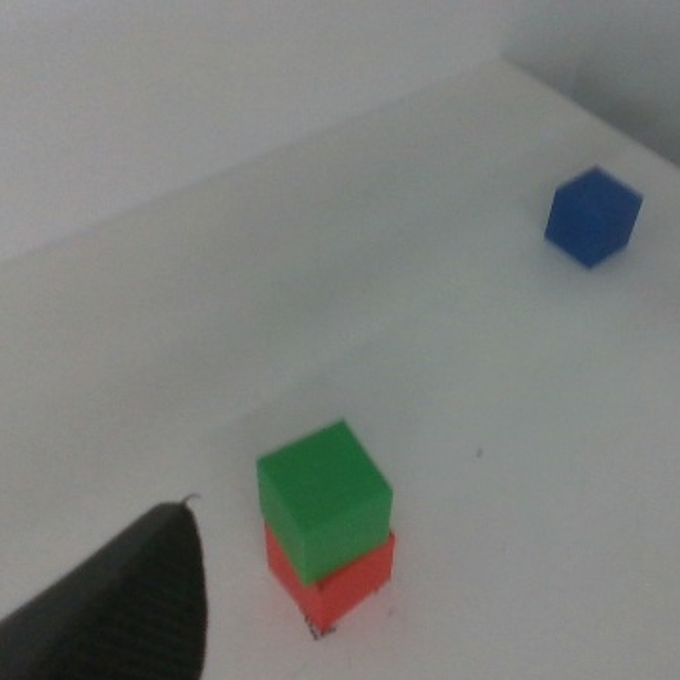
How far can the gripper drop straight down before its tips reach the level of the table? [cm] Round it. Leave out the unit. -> 36
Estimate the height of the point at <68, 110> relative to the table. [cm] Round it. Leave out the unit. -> 11
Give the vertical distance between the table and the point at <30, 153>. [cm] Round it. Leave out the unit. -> 9
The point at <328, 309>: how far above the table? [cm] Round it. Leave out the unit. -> 0
